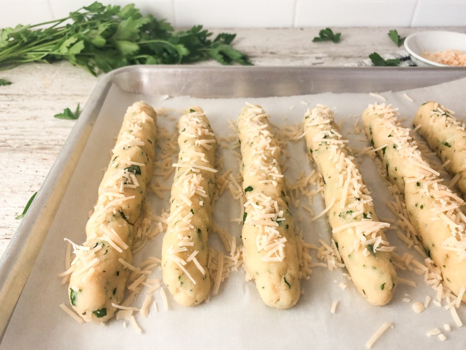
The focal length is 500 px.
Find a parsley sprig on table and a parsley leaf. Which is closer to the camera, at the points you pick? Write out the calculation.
Parsley sprig on table: at (383, 61), depth: about 59.6 cm
Parsley leaf: at (327, 36), depth: about 65.6 cm
Comparison: 59.6 < 65.6
Closer: parsley sprig on table
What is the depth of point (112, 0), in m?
0.634
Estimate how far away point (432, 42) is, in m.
0.612
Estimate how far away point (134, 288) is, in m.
0.413
